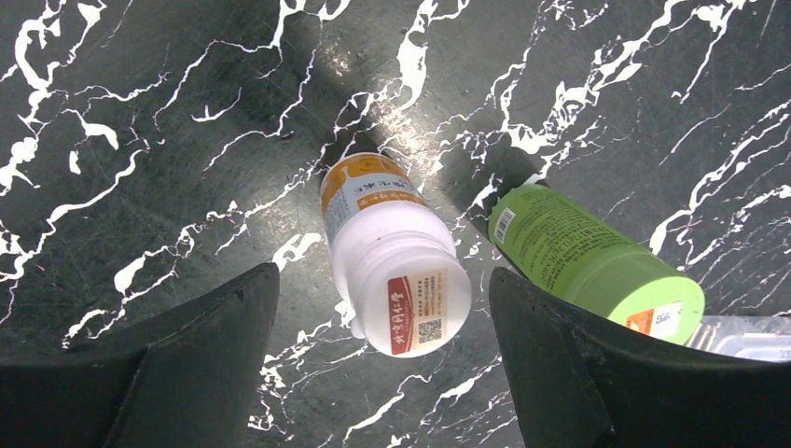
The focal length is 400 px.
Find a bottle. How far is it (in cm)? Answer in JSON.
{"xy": [399, 275], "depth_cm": 12.2}
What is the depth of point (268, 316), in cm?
14.1
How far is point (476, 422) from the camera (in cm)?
33.7
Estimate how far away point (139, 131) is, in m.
0.190
